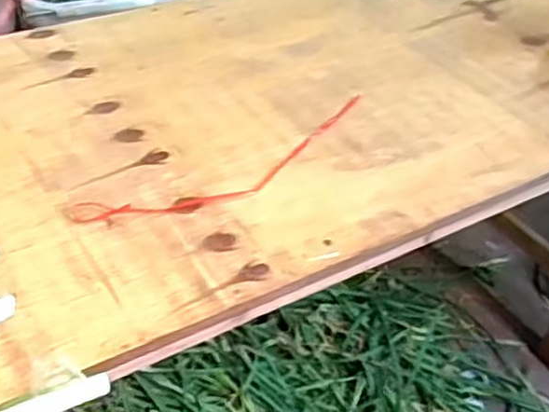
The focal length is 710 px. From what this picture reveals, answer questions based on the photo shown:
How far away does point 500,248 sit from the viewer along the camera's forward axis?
148.8 centimetres

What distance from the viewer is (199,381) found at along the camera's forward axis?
1100mm

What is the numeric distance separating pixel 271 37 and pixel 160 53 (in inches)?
5.25

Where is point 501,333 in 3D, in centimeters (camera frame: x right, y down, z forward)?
(43.7, 24.5, 138.9)

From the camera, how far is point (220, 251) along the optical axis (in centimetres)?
54.7

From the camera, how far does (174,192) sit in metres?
0.597

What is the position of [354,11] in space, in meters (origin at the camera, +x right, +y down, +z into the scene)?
(0.100, -0.245, 0.901)

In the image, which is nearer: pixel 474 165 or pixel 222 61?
pixel 474 165

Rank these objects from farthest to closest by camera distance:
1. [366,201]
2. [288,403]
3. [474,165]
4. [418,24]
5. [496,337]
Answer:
[496,337] → [288,403] → [418,24] → [474,165] → [366,201]

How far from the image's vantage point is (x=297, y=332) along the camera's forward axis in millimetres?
1189

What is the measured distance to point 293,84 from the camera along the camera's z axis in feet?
2.406

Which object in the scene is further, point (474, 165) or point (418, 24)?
point (418, 24)

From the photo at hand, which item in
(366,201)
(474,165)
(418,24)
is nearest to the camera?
(366,201)

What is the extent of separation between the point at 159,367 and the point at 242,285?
0.618 metres

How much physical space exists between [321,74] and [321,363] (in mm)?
569

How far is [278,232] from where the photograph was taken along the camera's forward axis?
0.563 metres

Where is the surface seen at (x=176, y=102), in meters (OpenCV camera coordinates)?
(-0.098, -0.104, 0.703)

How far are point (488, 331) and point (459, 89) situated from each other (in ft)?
2.466

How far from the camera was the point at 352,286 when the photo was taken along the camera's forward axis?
1321mm

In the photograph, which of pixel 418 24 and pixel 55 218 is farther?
pixel 418 24

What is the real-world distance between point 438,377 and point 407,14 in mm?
617

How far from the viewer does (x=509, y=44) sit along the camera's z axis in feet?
2.788

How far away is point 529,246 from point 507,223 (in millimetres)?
59
